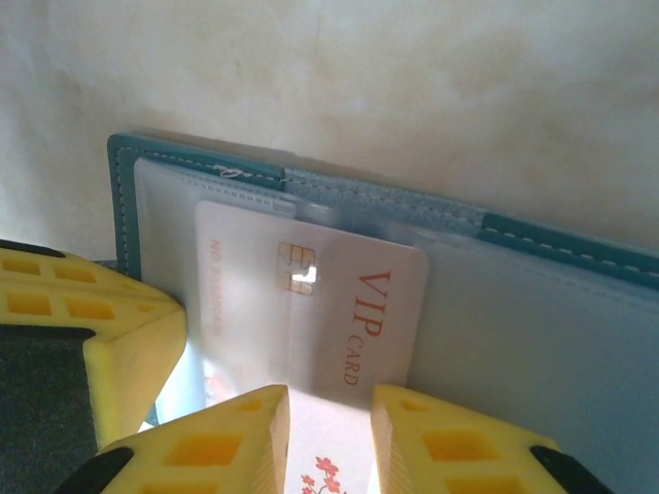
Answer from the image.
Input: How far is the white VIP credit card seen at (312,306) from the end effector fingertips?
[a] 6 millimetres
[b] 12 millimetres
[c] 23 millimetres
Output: c
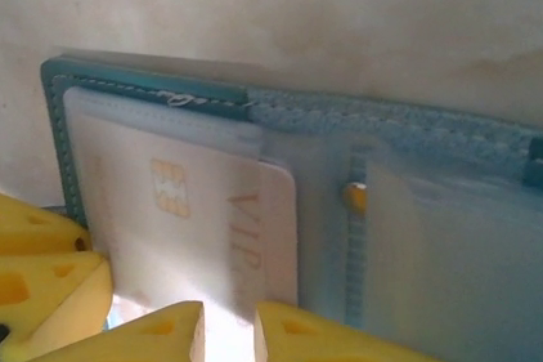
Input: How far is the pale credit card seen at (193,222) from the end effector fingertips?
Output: 20 millimetres
